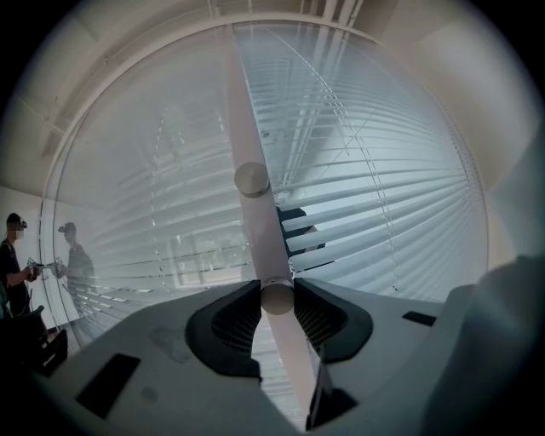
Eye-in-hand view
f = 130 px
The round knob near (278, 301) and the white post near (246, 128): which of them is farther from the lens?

the white post

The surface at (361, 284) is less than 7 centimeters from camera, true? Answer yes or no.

no

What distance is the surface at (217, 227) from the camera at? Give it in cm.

13.0 centimeters

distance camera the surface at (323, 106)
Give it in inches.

6.4 inches

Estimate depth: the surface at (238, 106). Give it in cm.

13.7 centimeters

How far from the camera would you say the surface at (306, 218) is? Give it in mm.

136 millimeters

